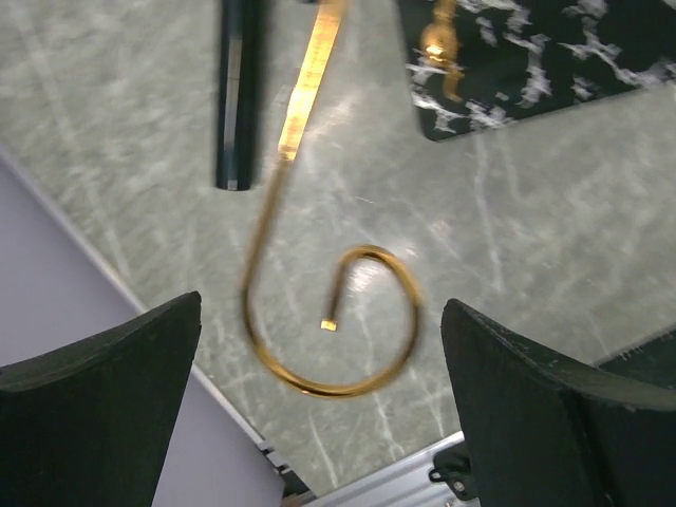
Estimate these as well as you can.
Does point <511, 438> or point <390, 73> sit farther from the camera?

point <390, 73>

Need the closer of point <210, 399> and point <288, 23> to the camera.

point <288, 23>

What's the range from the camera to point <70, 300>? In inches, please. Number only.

16.2

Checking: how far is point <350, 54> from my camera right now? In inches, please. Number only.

13.4

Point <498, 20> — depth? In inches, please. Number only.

12.0

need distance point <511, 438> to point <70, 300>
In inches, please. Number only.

17.5

